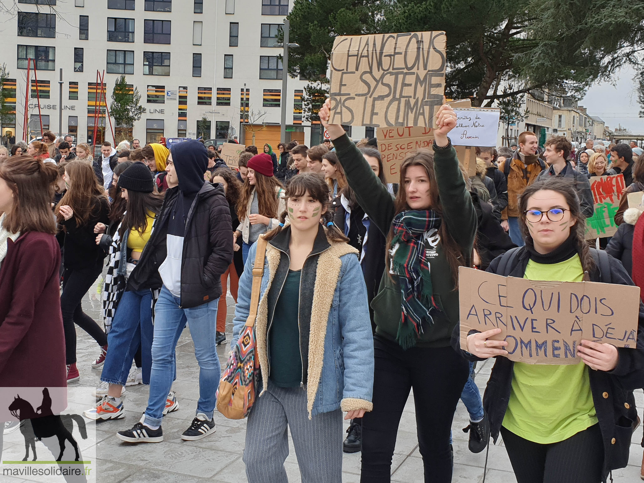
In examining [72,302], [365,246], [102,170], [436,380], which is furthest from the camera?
[102,170]

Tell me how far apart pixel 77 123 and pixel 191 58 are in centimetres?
1148

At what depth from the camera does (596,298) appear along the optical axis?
2559mm

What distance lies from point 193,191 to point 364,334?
218cm

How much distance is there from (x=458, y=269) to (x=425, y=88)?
120 cm

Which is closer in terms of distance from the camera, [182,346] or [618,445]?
[618,445]

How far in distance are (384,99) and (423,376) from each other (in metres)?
1.57

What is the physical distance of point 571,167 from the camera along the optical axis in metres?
8.63

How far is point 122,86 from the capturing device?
171ft

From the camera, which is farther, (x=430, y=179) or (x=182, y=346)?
(x=182, y=346)

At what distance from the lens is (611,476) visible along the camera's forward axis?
10.3 feet

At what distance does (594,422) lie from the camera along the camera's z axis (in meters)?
2.63

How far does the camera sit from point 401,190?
11.5ft

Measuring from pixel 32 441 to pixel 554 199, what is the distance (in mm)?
3347

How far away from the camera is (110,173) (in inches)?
507

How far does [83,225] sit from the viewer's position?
19.8 feet

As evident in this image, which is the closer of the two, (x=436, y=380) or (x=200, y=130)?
(x=436, y=380)

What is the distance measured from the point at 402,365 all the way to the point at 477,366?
3.44m

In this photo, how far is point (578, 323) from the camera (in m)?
2.61

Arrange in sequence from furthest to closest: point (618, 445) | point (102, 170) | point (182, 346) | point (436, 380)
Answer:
point (102, 170), point (182, 346), point (436, 380), point (618, 445)

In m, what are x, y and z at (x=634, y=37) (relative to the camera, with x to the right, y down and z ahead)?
(10.54, -6.88, 22.94)

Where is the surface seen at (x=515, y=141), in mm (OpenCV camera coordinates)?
(15903, -8182, 55781)

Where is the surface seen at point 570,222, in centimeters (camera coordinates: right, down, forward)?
(101, -8, 277)
